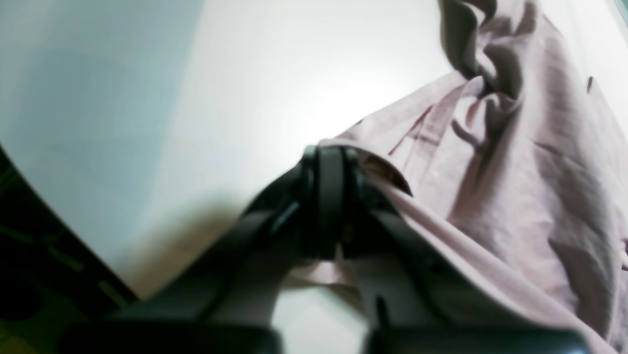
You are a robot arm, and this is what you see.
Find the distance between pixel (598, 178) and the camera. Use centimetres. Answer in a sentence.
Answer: Measured from the camera, pixel (598, 178) is 23.2 centimetres away.
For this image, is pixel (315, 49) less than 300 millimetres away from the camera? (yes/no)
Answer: yes
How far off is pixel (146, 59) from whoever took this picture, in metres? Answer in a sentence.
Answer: The distance from the camera to pixel (146, 59) is 0.162 metres.
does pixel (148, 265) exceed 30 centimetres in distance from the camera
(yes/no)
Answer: no
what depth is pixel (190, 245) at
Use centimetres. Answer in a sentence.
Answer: Pixel (190, 245) appears at a camera distance of 15.0 centimetres.
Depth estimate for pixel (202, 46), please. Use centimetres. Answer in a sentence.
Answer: The depth of pixel (202, 46) is 17.4 centimetres.
